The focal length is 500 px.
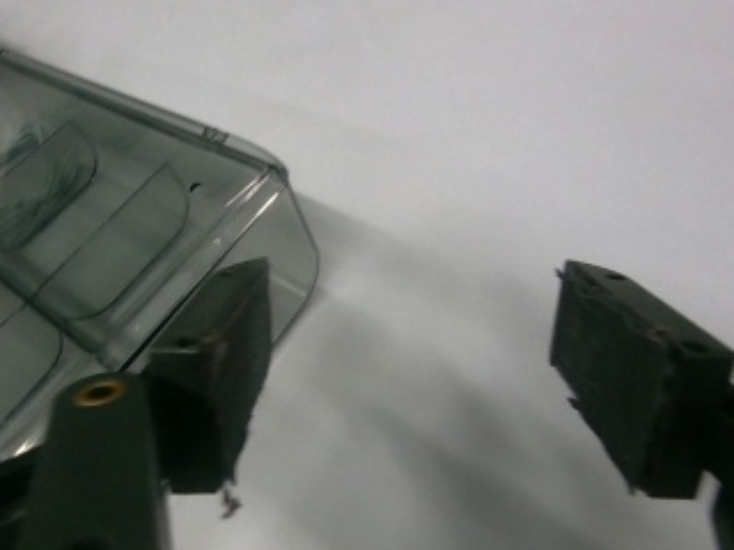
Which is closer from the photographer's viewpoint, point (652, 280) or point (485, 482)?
point (485, 482)

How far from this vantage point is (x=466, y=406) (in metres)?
0.130

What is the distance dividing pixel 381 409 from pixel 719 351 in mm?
84

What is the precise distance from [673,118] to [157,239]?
0.187 metres

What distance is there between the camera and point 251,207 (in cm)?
11.8

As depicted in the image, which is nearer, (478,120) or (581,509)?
(581,509)

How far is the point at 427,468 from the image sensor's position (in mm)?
123

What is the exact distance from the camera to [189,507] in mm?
128

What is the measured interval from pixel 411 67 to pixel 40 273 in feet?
0.549

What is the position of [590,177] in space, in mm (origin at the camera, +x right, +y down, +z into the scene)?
(73, -32, 163)

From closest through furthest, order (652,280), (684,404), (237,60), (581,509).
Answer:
(684,404), (581,509), (652,280), (237,60)

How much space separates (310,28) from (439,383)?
190 mm

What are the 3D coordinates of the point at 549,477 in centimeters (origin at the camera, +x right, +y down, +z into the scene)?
(4.3, 4.8, 11.8)

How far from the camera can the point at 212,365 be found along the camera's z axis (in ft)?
0.209

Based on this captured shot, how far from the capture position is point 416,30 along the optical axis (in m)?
0.225

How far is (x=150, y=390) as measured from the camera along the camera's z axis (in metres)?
0.064

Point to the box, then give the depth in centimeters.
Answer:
(51, 230), 19.5 centimeters

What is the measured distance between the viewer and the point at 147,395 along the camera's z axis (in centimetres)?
6.3
